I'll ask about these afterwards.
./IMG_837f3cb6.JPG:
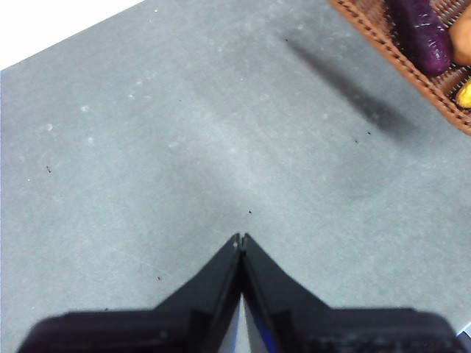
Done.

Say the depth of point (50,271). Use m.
Around 0.455 m.
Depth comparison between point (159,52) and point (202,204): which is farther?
Point (159,52) is the farther one.
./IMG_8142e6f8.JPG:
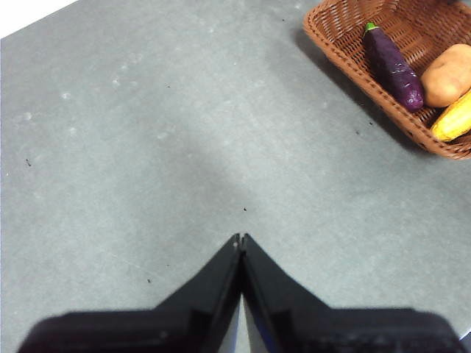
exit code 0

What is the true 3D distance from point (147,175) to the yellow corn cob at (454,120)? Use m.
roughly 0.405 m
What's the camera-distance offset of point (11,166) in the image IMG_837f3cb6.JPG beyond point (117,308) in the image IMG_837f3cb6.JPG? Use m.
Point (11,166) in the image IMG_837f3cb6.JPG sits 0.124 m further back.
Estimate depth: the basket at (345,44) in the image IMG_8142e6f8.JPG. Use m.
Looks like 0.529 m.
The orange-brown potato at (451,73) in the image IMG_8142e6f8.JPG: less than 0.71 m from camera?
Yep.
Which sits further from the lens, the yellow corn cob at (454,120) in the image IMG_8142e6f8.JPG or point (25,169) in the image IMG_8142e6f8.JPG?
point (25,169) in the image IMG_8142e6f8.JPG
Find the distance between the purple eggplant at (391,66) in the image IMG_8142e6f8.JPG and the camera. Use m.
About 0.461 m.
